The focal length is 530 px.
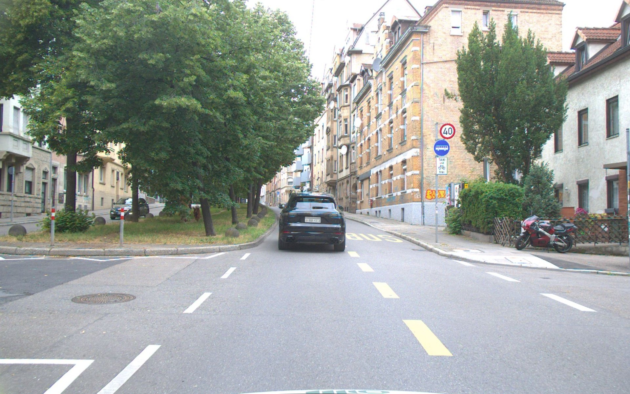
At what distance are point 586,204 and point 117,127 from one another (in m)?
20.0

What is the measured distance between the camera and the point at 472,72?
22244 mm

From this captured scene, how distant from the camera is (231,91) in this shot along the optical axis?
15898mm

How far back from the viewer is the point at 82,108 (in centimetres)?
1667

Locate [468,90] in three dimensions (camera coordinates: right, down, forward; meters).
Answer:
(6.18, -4.11, 22.12)

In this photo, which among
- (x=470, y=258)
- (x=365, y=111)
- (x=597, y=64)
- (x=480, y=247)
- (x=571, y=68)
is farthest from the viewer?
(x=365, y=111)

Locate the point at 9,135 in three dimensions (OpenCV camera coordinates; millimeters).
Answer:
(-18330, -3259, 31291)

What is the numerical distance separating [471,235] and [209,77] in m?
12.6

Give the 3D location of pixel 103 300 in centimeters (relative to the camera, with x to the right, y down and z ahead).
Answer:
(-314, 148, 770)

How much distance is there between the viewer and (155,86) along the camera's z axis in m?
17.0

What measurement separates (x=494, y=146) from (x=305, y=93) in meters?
8.69

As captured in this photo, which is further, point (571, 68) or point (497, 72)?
point (571, 68)

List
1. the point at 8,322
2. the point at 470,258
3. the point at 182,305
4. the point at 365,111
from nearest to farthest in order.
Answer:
1. the point at 8,322
2. the point at 182,305
3. the point at 470,258
4. the point at 365,111

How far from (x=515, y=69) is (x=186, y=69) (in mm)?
12668

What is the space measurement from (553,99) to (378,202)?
2348 centimetres

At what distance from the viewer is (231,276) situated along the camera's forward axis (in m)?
10.1

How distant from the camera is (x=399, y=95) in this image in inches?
1469

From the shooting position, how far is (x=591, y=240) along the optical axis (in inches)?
715

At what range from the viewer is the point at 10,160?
32553 millimetres

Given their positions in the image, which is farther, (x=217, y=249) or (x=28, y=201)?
(x=28, y=201)

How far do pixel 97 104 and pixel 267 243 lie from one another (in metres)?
6.70

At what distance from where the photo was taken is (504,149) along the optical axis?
2278 cm

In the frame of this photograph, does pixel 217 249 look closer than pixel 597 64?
Yes
